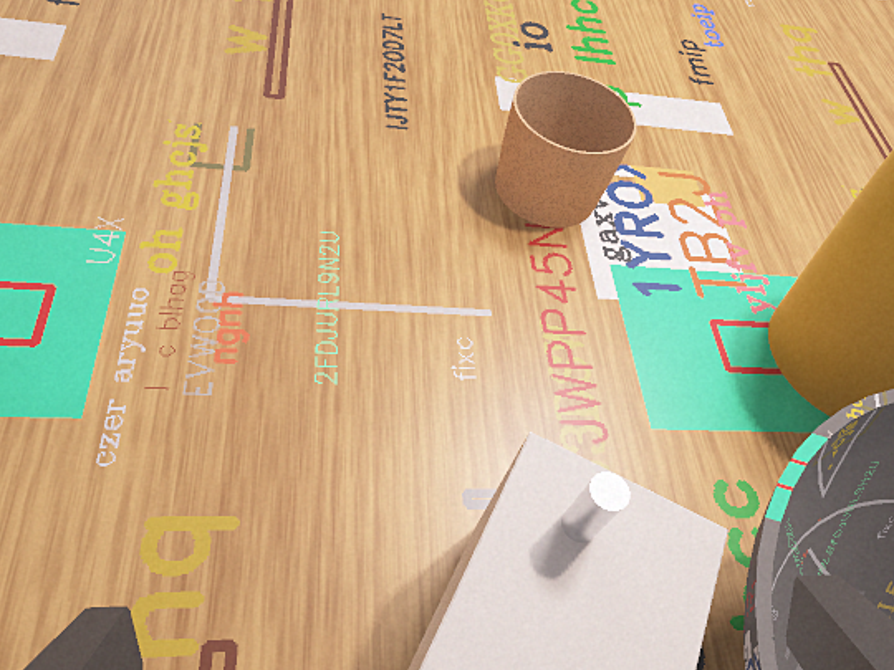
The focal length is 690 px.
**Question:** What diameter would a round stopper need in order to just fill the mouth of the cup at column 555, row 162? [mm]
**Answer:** 52 millimetres.

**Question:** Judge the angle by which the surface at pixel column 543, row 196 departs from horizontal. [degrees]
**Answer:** 86°.

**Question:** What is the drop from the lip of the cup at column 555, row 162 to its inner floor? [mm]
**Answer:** 38 millimetres.

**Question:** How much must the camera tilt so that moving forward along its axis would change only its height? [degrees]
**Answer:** 38°.

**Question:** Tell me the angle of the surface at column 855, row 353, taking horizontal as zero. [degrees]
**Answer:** 85°.

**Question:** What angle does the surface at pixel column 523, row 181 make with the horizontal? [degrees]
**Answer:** 86°.

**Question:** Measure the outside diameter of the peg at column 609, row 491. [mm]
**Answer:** 9 millimetres.

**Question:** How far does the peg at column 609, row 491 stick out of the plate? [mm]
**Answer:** 20 millimetres.

